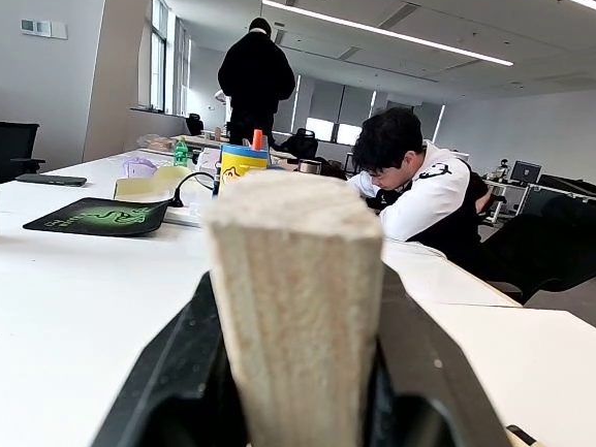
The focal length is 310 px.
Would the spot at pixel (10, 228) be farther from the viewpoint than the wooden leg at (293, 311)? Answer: Yes.
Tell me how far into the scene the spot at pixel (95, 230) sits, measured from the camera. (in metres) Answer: The camera is 0.617 metres from the spot at pixel (95, 230).
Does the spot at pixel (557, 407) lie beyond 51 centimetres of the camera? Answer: No.
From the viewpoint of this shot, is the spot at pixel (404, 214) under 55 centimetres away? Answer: No.
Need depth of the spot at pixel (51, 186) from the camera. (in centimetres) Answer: The camera is 88.4 centimetres from the spot at pixel (51, 186).
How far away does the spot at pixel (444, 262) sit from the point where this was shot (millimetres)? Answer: I'd estimate 711 millimetres.
